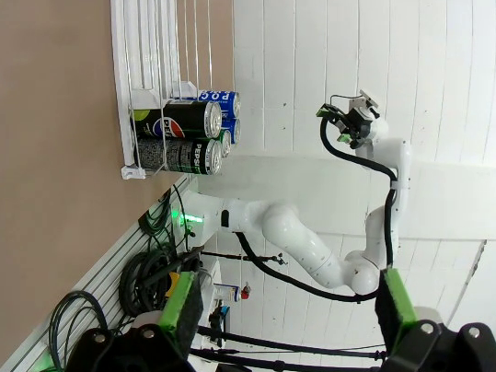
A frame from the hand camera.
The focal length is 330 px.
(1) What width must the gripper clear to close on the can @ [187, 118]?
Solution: 6 centimeters
